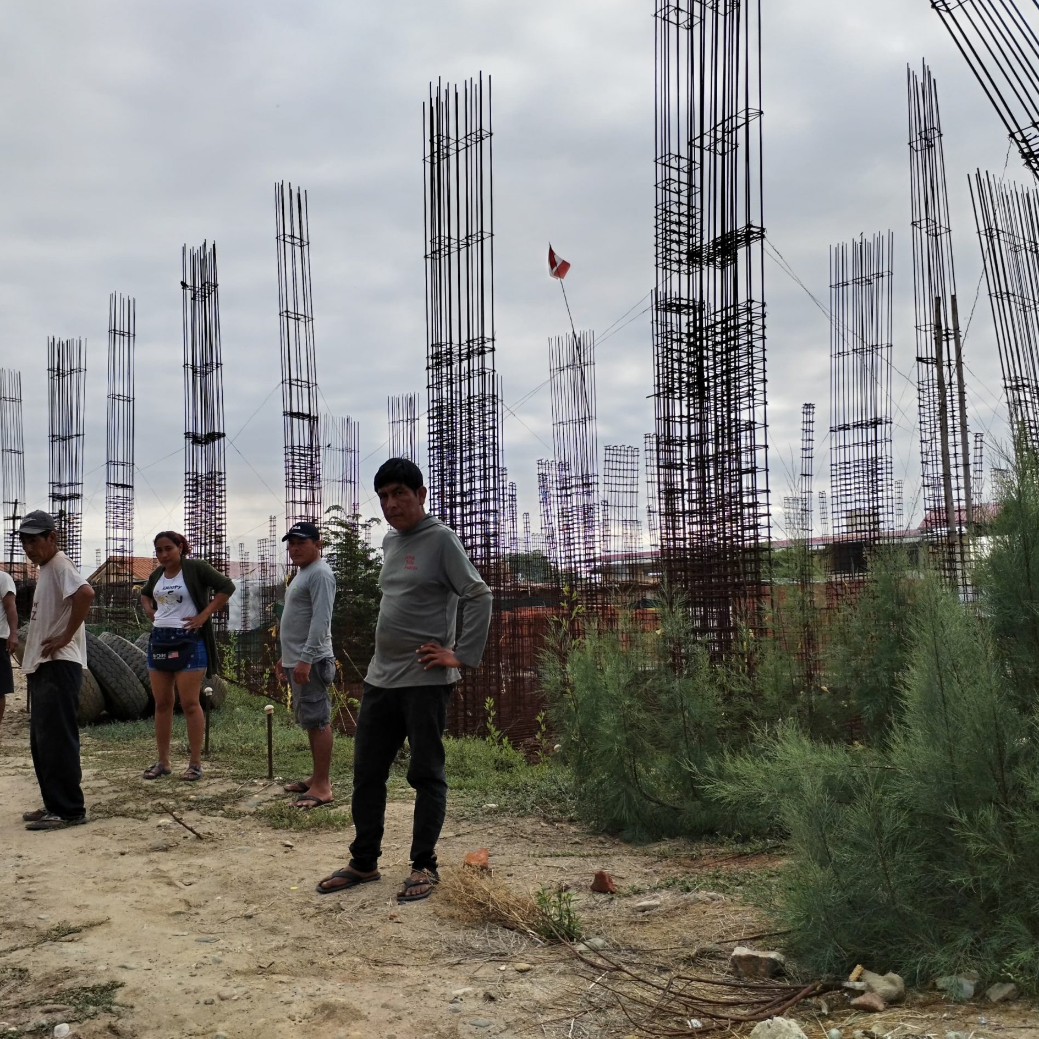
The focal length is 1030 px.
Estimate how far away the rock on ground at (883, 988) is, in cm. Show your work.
Opposite edges: (865, 987), (905, 987)
True size ≈ 11.1 cm
Apparent size = 905 - 865 = 40 px
Depth = focal length × true size / apparent size = 1030 × 11.1 / 40 = 285.8 cm
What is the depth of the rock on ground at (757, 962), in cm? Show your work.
Opposite edges: (729, 959), (784, 967)
True size ≈ 16.9 cm
Apparent size = √((784 - 729)² + (967 - 959)²) = 56 px
Depth = focal length × true size / apparent size = 1030 × 16.9 / 56 = 310.8 cm
